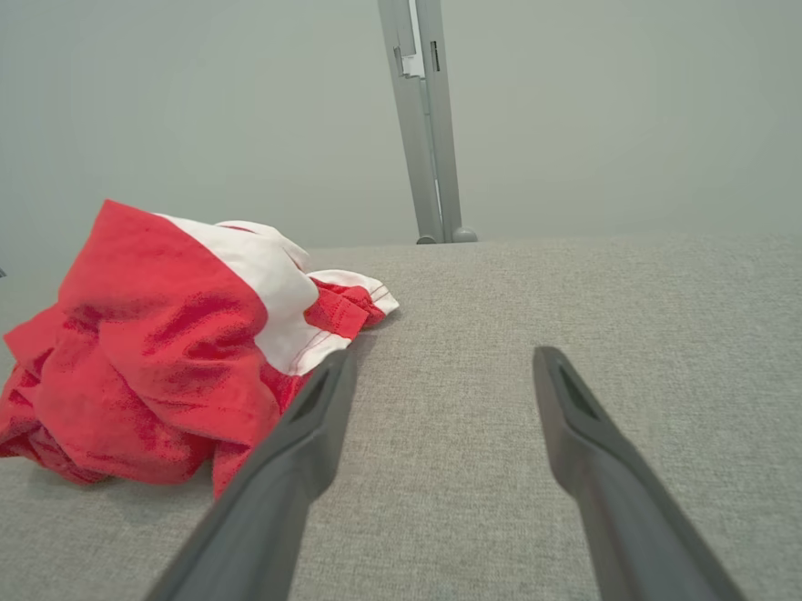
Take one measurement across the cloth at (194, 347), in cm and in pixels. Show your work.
Actual size ≈ 12.1 cm
Edge pixels: (162, 483), (224, 223)
Apparent size = √((224 - 162)² + (483 - 223)²) = 267 px
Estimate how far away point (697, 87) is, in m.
0.540
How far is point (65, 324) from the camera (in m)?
0.194
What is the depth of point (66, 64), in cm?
64.6
